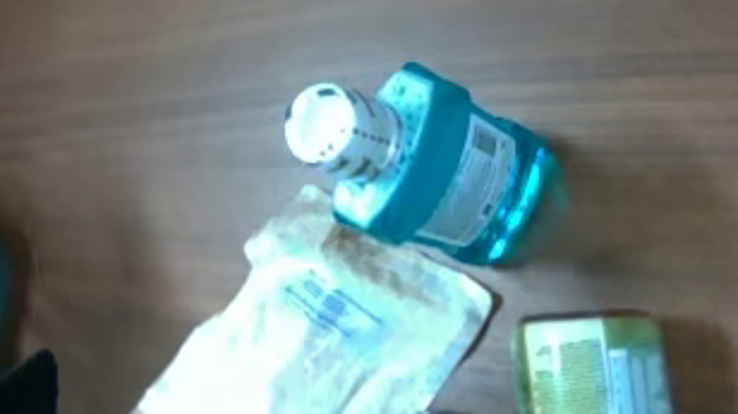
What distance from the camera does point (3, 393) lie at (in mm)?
93

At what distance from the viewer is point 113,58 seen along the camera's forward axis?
0.614 metres

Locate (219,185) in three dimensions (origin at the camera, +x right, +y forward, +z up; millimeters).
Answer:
(-100, 531, 16)

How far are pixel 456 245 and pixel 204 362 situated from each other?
0.594 feet

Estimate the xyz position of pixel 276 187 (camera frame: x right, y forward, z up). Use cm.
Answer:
(-5.8, 50.4, 1.4)

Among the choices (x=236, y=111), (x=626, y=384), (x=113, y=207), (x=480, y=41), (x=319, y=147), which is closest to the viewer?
(x=319, y=147)

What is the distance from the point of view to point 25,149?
652mm

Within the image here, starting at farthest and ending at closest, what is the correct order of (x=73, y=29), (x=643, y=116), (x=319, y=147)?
1. (x=73, y=29)
2. (x=643, y=116)
3. (x=319, y=147)

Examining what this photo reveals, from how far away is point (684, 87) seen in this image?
1.232ft

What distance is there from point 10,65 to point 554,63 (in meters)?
0.497

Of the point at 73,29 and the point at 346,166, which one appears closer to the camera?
the point at 346,166

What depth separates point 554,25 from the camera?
0.418 m

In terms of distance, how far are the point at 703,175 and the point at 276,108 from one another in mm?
272

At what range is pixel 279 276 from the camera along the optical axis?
0.447 m

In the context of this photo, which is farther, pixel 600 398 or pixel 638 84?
pixel 638 84

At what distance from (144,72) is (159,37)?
0.096 feet

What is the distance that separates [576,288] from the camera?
390 mm

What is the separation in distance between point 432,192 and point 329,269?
13.0 centimetres

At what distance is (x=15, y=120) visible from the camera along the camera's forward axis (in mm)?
665

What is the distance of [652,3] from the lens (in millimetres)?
391

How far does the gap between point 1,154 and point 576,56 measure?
49.5 cm

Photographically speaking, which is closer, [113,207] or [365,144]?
[365,144]

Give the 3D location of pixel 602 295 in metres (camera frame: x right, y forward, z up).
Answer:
(0.115, 0.383, -0.043)
